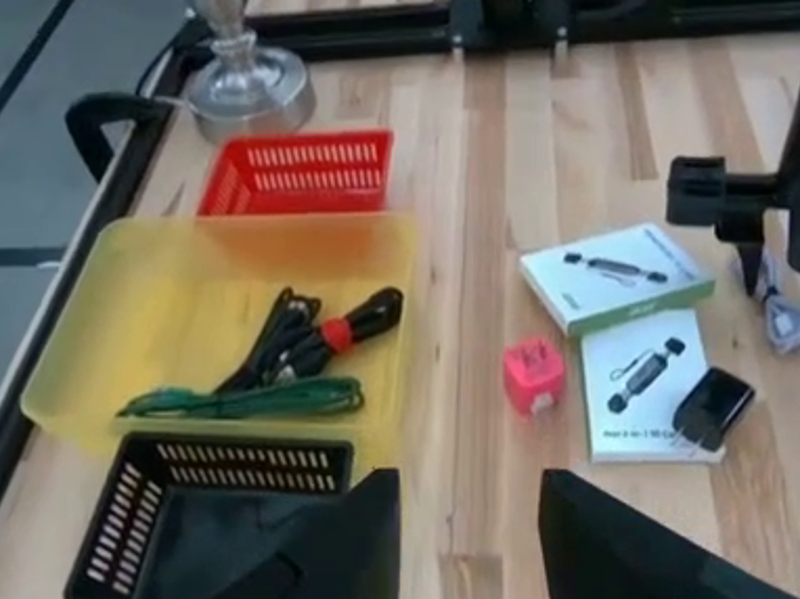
1. Checking: how far is the pink-red plug cube seen at (530,359) from my camera right now?
A) 45.1 centimetres
B) 31.1 centimetres
A)
2. Checking: how far is the black charger seen at (717,401) from my camera right now?
A) 41.0 centimetres
B) 79.5 centimetres
A)
3. Should the hand be moved left or right to match up with the black charger seen at (717,401)?
A) left
B) right
B)
